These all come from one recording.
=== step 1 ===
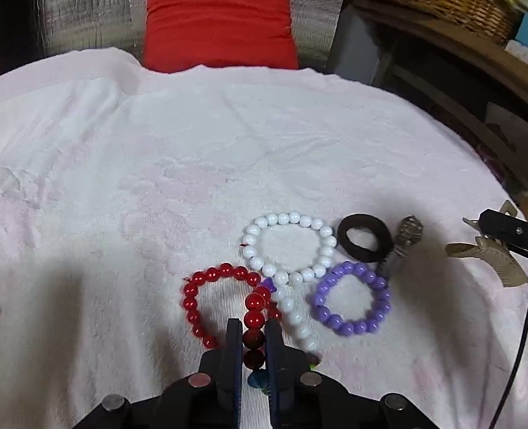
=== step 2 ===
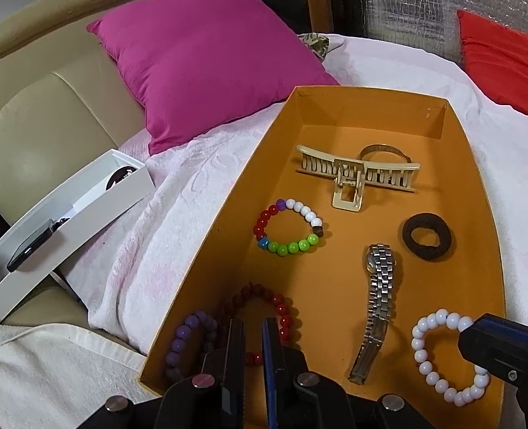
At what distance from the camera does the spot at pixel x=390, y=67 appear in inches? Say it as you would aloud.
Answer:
twenty-one inches
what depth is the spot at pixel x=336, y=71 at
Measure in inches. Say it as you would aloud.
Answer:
twenty-three inches
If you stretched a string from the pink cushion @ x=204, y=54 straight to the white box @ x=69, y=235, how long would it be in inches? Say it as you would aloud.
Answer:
thirteen inches
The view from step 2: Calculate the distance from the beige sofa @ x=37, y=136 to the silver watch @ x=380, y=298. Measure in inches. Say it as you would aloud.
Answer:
twenty-one inches
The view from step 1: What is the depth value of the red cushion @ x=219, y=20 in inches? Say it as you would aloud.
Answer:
twenty-three inches
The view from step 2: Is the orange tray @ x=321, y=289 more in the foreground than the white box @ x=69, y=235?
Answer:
yes
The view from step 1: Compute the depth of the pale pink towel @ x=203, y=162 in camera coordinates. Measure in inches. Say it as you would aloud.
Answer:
ten inches
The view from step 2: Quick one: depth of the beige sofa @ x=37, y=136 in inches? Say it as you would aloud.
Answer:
fourteen inches
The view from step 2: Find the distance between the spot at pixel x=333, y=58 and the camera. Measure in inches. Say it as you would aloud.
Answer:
twenty-three inches
